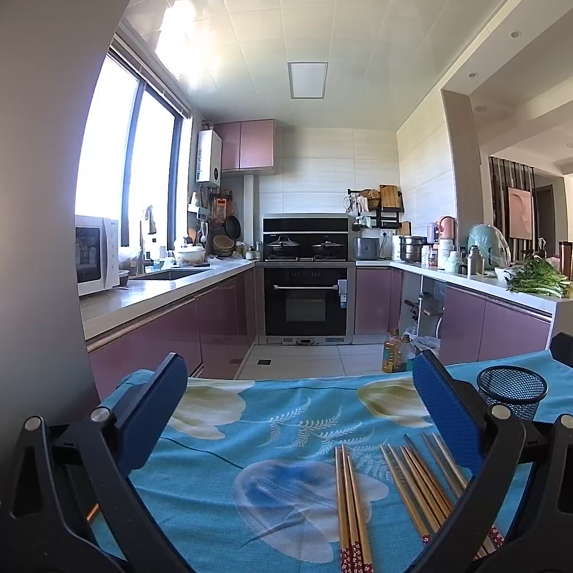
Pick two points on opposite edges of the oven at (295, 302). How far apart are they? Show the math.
Real span ≈ 87.4 cm
Opposite edges: (257, 302), (354, 302)
Apparent span = 354 - 257 = 97 px
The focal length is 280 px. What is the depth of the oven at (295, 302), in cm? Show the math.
Distance from the camera = focal length × real span / apparent span = 280 × 87.4 / 97 = 252.3 cm
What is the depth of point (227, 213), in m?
2.865
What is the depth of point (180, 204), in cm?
223.1
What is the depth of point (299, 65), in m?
1.664
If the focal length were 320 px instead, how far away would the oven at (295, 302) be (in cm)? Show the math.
Distance from the camera = focal length × real span / apparent span = 320 × 87.4 / 97 = 288.3 cm
